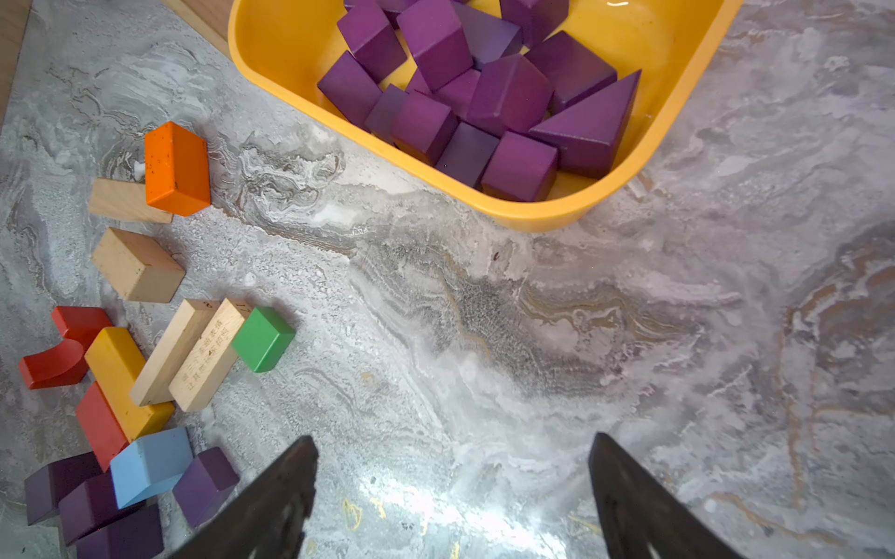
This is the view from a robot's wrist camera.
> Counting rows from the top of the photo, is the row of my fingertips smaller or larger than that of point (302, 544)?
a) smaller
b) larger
a
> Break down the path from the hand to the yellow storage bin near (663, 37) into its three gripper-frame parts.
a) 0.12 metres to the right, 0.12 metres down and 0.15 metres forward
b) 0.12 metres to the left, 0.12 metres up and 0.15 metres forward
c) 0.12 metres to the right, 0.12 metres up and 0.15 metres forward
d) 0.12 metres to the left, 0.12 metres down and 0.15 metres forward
c
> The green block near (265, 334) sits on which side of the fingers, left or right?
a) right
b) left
b
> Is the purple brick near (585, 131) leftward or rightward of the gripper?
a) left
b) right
b
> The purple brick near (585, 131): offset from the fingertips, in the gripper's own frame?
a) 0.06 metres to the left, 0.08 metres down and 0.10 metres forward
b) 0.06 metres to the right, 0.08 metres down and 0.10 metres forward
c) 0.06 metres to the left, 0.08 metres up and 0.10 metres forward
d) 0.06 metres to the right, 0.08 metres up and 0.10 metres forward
d
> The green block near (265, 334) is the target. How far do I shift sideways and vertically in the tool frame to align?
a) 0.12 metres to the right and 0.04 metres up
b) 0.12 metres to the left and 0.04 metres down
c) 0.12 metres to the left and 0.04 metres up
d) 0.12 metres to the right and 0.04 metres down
b
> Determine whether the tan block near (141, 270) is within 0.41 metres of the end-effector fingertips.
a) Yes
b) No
a
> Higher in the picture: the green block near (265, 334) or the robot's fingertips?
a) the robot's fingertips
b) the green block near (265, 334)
b
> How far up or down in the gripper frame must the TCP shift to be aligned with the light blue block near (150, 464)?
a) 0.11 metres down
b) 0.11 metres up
a
